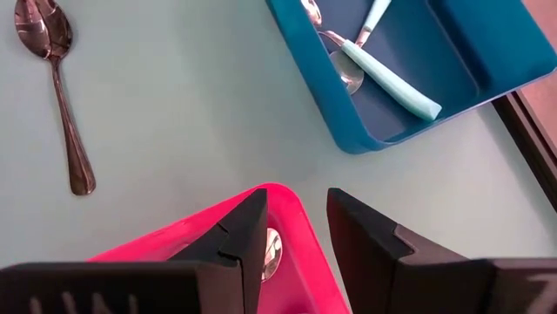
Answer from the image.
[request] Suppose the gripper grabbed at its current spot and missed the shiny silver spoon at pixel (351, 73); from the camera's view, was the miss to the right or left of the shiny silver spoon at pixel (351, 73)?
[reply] left
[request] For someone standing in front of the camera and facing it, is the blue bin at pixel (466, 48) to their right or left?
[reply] left
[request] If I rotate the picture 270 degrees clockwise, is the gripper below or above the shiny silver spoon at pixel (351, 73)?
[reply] below
